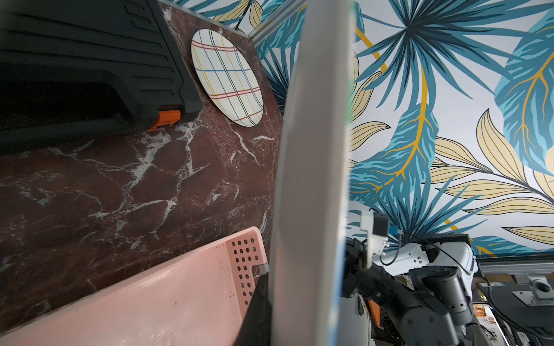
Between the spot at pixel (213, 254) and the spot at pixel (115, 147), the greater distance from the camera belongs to the spot at pixel (213, 254).
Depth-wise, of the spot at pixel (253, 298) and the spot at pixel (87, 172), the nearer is the spot at pixel (253, 298).
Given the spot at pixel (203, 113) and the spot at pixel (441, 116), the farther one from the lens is the spot at pixel (441, 116).
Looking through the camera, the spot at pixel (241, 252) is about 37 centimeters away.
